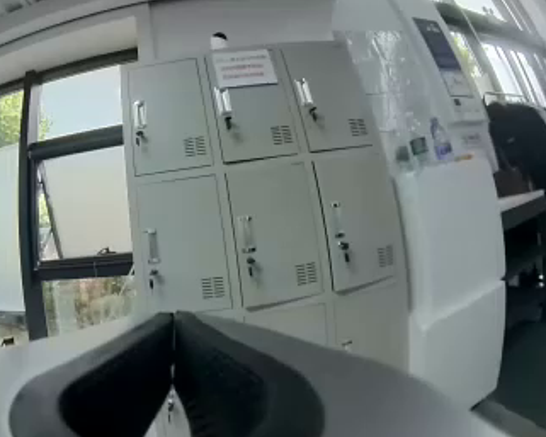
In this image, the depth of point (123, 230) is roughly 56.1 in.
In camera coordinates, the locker bank located at (257, 192) has a depth of 31.9 in.
Relative to the camera, point (210, 198) sits at a depth of 30.4 in.
Of the two, point (17, 283) and point (330, 301), the one nearest the camera is point (330, 301).
The range from the camera to point (159, 33) is 47.3 in.
Along the camera's viewing axis, point (148, 255) is 28.1 in out.
From the lens, point (97, 50) is about 50.0 in away.
